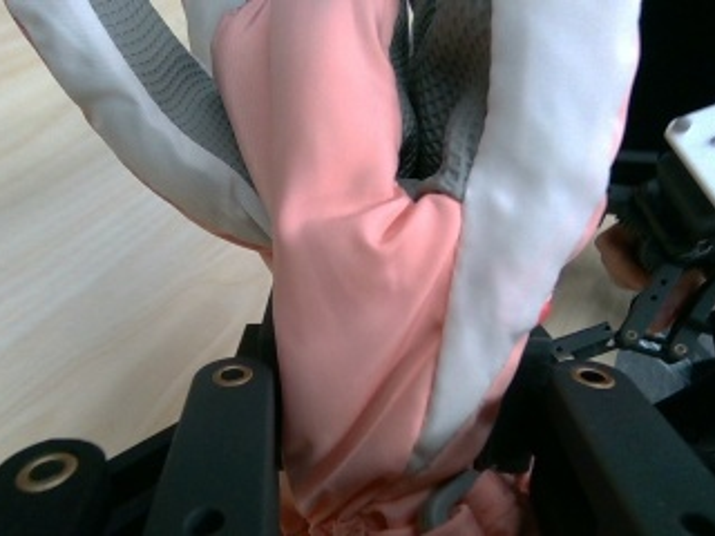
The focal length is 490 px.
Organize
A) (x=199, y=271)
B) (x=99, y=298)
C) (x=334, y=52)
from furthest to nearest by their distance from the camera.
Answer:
(x=199, y=271) → (x=99, y=298) → (x=334, y=52)

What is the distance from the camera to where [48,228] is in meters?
0.224

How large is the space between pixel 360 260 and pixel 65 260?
20.6 centimetres

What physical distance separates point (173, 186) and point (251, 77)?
0.081ft

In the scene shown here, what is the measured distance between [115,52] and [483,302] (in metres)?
0.069

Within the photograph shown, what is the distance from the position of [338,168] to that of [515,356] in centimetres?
3.9

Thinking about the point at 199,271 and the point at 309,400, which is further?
the point at 199,271

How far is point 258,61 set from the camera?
74 mm

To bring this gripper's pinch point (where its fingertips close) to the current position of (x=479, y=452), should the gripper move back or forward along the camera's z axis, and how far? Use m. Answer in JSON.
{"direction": "back", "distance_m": 0.033}

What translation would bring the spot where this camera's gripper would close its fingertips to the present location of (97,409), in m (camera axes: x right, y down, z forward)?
(-0.118, 0.054, 0.090)

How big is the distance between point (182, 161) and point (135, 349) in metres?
0.165

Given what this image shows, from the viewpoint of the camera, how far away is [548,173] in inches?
2.52

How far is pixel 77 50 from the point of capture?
74 mm

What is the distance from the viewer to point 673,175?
25.4cm

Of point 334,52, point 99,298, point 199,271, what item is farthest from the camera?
point 199,271

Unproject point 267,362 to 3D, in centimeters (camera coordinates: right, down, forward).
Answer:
(-1.5, 1.6, 8.0)

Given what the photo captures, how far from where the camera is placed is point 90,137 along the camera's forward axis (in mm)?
252

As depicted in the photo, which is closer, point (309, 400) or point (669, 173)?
point (309, 400)

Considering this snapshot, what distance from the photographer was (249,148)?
0.254 feet

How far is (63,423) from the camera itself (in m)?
0.197

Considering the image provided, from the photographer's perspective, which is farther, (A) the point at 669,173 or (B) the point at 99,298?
(A) the point at 669,173

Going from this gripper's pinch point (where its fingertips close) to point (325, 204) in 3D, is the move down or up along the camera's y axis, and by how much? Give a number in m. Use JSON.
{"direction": "up", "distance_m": 0.017}

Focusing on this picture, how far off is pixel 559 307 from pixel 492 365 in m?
0.319

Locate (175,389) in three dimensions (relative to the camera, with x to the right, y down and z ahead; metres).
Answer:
(-0.085, 0.056, 0.221)

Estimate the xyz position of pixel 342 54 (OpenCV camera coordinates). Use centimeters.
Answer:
(-0.2, -3.0, 6.7)

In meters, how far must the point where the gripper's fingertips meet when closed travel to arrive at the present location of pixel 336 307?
0.044

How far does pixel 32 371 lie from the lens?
198 millimetres
